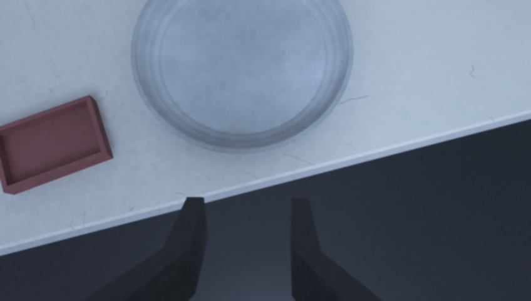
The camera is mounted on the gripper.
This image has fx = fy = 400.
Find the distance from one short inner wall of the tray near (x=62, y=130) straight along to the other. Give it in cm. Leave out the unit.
6

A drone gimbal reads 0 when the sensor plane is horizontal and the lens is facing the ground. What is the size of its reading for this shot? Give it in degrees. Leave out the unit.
14

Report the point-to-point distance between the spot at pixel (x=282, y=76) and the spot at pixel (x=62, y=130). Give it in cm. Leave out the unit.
16

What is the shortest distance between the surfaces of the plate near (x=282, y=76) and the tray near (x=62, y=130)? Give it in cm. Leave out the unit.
3

